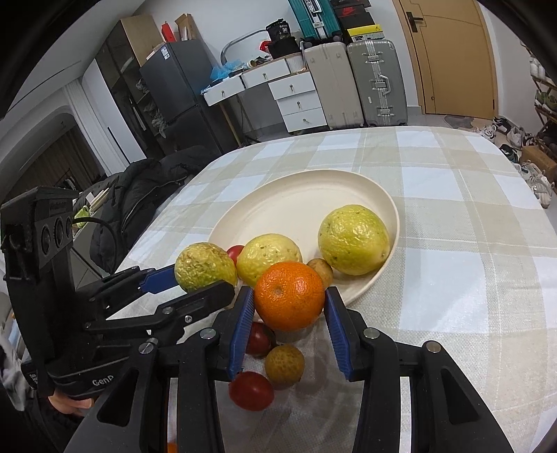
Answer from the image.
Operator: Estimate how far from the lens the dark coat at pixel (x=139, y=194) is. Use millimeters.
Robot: 649 mm, roughly.
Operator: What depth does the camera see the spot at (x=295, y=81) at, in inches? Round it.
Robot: Looks like 61 in.
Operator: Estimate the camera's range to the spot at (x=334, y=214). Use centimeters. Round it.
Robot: It's about 16 cm away.
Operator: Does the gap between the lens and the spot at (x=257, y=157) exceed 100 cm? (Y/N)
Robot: N
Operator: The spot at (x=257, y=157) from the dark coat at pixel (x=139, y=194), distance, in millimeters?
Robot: roughly 537 mm
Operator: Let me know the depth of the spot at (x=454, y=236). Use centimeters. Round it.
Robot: Close to 17 cm.
